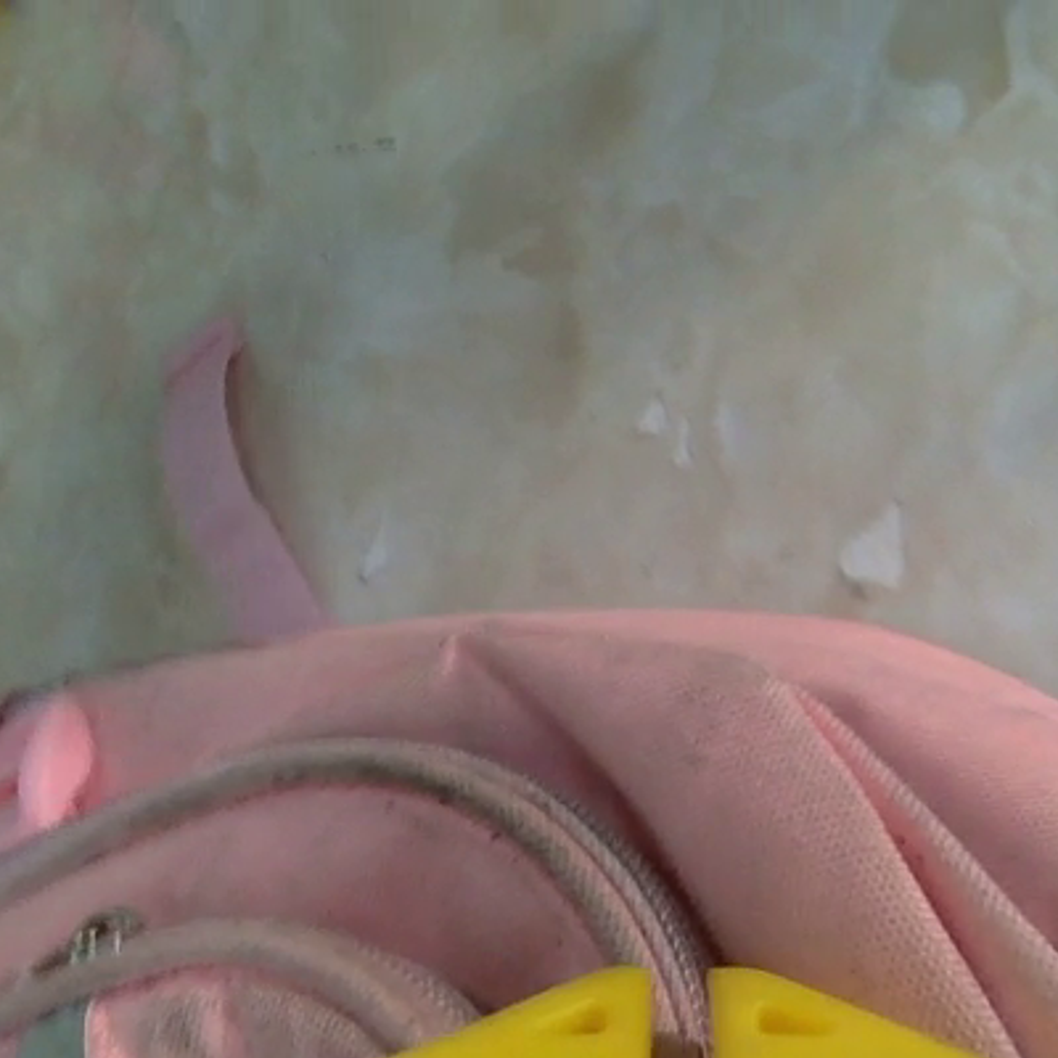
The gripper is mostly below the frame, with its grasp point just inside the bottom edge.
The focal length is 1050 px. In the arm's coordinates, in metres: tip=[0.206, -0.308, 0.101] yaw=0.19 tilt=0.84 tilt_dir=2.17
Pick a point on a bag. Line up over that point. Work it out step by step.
Bag: pixel (160, 897)
Spot straight below the gripper: (898, 996)
Gap right in the picture: about -0.098 m
Gap up in the picture: about 0.014 m
Picture right, in the arm's axes = (cos(yaw), sin(yaw)) = (cos(0.19), sin(0.19)) = (0.982, 0.189)
Picture up, in the arm's axes = (-sin(yaw), cos(yaw)) = (-0.189, 0.982)
Move = gap right * picture right + gap up * picture up = -0.098 * (0.982, 0.189) + 0.014 * (-0.189, 0.982) = (-0.099, -0.005) m
Goal = tip + move = (0.206, -0.308) + (-0.099, -0.005) = (0.107, -0.313) m
Length of the move = sqrt((-0.099)^2 + (-0.005)^2) = 0.099 m
Lined up to begin with (within 0.02 m)? 0.099 >= 0.02, so no
